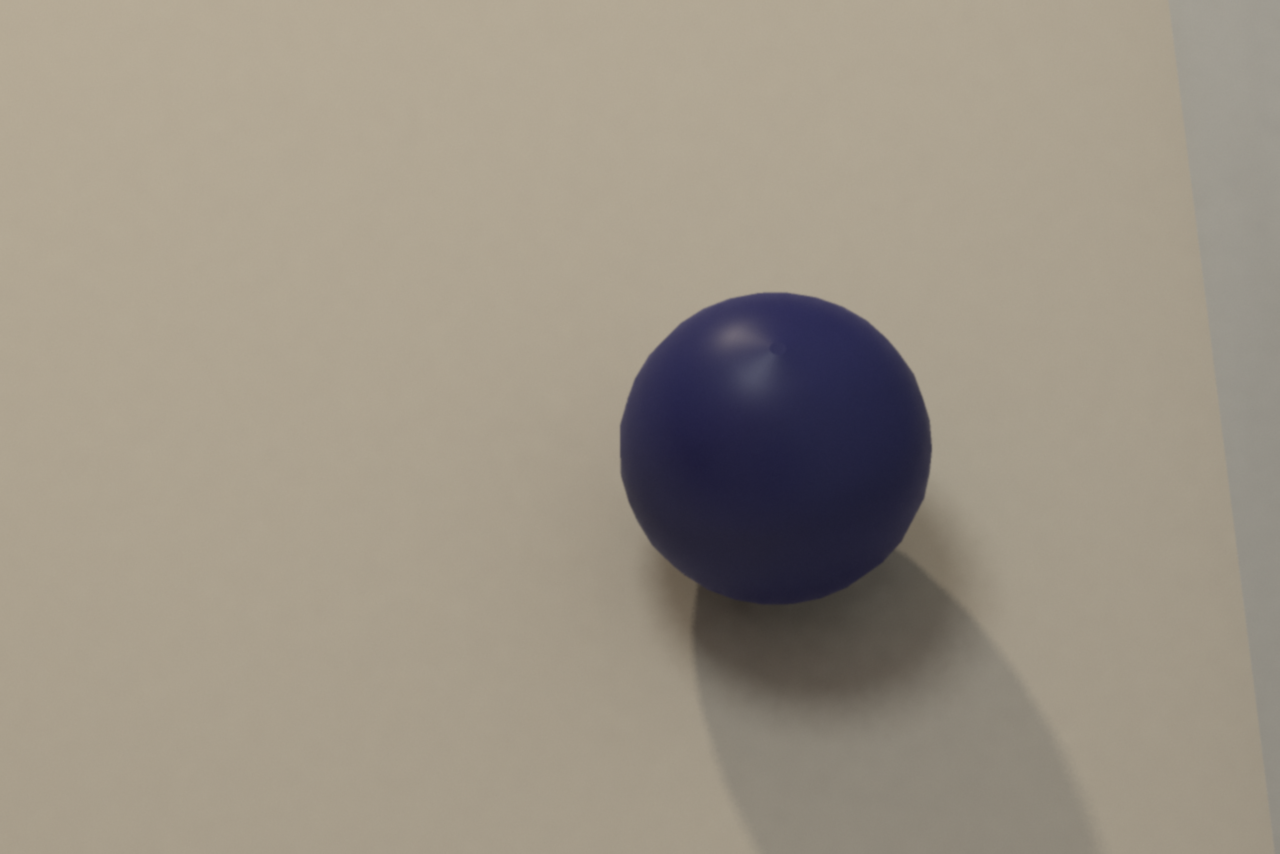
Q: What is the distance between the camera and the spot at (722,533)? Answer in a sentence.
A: From where the picture was taken, the spot at (722,533) is about 0.50m away.
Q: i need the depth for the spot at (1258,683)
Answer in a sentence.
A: The spot at (1258,683) is at a depth of 0.51m.
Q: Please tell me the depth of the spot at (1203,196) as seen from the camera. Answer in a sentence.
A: The depth at the spot at (1203,196) is 0.56m.
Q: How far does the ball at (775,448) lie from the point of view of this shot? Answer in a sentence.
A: Along the camera's viewing axis, the ball at (775,448) is 0.49m out.
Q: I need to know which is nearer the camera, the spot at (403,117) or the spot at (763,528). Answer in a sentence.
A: From the camera's viewpoint, the closer of the spot at (403,117) and the spot at (763,528) is the spot at (763,528).
